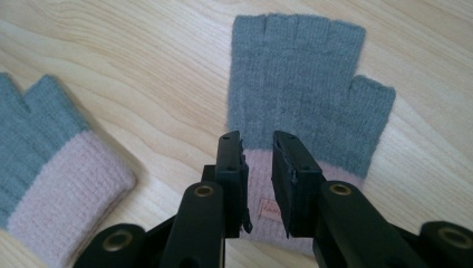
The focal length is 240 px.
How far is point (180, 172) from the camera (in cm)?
16.8
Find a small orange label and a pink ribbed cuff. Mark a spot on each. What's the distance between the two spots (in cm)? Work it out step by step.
Small orange label: at (270, 211), depth: about 14.7 cm
Pink ribbed cuff: at (84, 180), depth: about 15.6 cm
Offset in the image plane: about 12.0 cm
Depth offset = 15.6 - 14.7 = 0.9 cm
Distance = sqrt(offset in the image plane^2 + depth offset^2) = sqrt(12.0^2 + 0.9^2) = 12.0 cm
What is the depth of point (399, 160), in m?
0.152
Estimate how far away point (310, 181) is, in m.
0.072
